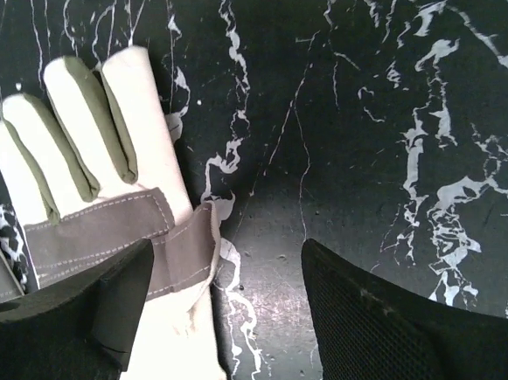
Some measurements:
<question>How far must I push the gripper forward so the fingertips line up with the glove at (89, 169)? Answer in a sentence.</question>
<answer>In the gripper's forward direction, the gap from the tips to the glove at (89, 169) measures 8.0 centimetres.</answer>
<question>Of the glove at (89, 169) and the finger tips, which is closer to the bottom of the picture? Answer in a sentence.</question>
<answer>The finger tips are nearer the bottom of the picture than the glove at (89, 169).</answer>
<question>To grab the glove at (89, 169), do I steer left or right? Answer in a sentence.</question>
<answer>Horizontally, the glove at (89, 169) is offset from the gripper to the left.</answer>
